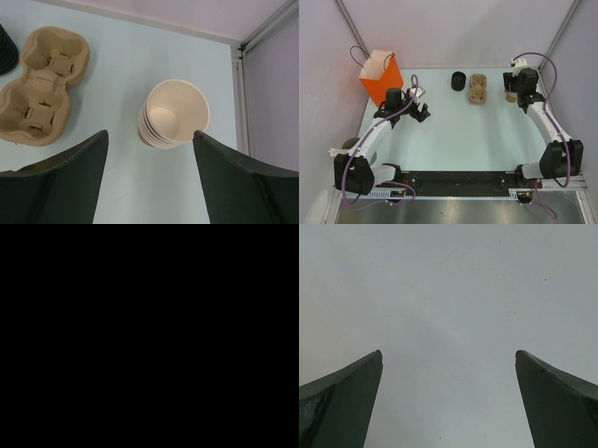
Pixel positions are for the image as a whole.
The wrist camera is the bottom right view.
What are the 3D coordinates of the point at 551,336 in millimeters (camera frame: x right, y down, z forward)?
(139, 1, 307)

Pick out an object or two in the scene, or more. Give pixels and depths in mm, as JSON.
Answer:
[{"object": "table", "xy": [449, 258], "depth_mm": 323}]

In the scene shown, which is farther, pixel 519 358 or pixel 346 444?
pixel 519 358

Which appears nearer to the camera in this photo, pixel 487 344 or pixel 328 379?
pixel 328 379

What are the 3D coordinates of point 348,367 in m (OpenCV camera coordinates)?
(-0.051, 0.016, 0.116)

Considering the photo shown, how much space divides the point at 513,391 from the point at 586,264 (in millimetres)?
211

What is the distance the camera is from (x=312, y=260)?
0.323 meters

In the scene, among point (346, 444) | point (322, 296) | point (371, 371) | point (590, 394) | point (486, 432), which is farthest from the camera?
point (322, 296)

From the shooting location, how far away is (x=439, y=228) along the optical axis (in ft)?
1.083

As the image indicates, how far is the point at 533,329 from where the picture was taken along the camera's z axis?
0.308m

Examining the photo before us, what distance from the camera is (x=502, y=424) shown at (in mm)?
291

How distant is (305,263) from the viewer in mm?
323

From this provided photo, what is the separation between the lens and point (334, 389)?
0.295 ft

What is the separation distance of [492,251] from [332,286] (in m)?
0.232

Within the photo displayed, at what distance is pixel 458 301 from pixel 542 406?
0.734 feet

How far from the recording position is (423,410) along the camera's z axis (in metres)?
0.293

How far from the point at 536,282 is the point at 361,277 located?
0.805 ft

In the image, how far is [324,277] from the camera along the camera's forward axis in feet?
1.048
